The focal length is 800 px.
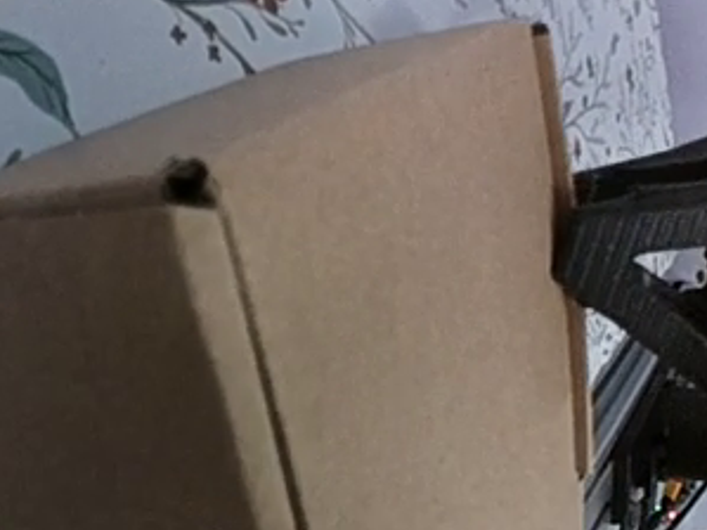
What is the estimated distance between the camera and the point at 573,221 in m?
0.154

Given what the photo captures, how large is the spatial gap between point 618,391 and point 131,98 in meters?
0.371

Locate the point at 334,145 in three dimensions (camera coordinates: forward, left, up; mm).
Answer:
(85, 2, 13)

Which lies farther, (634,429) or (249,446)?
(634,429)

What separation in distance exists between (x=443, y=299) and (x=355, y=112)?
0.104 feet

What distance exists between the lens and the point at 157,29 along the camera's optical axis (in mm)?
146

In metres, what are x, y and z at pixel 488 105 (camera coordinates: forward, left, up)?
(0.127, -0.022, 0.025)

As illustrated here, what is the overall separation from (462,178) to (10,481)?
75mm

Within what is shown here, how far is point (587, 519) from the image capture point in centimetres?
39.5

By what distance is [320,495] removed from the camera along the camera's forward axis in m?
0.081

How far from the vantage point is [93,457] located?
82mm

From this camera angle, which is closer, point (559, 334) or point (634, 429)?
point (559, 334)

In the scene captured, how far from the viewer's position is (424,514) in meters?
0.104

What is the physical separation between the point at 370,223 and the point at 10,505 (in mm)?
60

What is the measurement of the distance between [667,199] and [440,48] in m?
0.062

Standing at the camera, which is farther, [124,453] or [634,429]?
[634,429]

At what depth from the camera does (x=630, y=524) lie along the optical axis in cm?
46.2

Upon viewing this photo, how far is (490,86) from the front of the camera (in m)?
0.129

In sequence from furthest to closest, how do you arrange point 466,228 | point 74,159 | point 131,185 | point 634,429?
point 634,429 → point 466,228 → point 74,159 → point 131,185

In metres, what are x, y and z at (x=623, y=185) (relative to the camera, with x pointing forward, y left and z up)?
(0.160, -0.056, 0.016)

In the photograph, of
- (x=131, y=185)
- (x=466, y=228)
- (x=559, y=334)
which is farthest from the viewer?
(x=559, y=334)

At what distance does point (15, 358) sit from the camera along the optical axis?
8.2cm

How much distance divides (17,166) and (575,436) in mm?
131
